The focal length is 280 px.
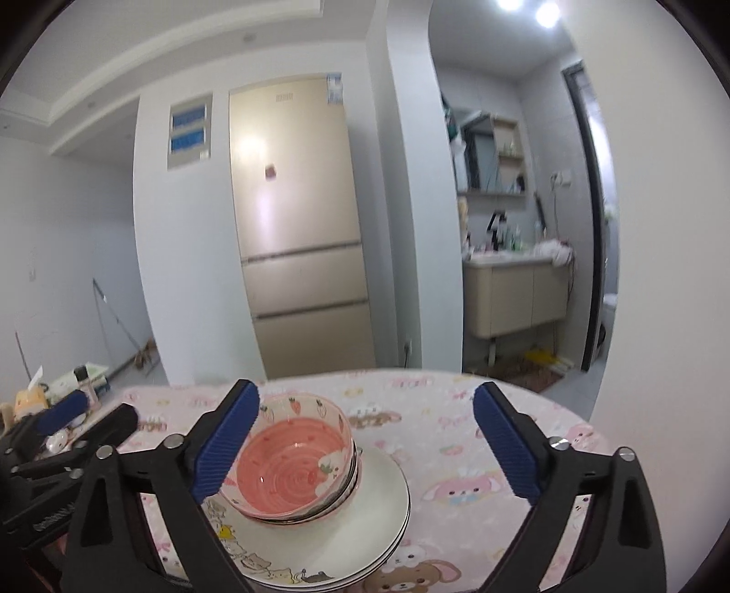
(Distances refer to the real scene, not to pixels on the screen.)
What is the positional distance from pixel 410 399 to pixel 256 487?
1.007ft

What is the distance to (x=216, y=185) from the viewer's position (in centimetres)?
143.2

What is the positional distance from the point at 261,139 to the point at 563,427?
1321 mm

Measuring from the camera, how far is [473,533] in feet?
0.612

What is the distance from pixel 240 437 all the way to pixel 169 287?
1898 mm

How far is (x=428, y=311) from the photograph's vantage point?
4.415ft

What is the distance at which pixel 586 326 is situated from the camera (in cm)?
146.2

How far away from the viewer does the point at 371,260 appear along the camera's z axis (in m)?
1.703

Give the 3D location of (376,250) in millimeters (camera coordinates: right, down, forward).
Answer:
(75, -334, 1694)

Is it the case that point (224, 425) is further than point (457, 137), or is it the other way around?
point (457, 137)

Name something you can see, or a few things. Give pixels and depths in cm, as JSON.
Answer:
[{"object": "bowls", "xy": [296, 469], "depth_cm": 22.2}, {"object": "pink tablecloth", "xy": [456, 438], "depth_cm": 33.5}]

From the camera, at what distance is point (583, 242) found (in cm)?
139.3

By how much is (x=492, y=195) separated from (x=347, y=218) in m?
1.167

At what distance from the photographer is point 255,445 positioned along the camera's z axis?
0.227 meters

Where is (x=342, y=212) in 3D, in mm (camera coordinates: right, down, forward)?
(-87, -380, 1108)

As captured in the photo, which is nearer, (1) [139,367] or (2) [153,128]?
(2) [153,128]

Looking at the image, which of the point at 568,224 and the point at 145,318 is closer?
the point at 568,224

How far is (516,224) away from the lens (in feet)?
5.735
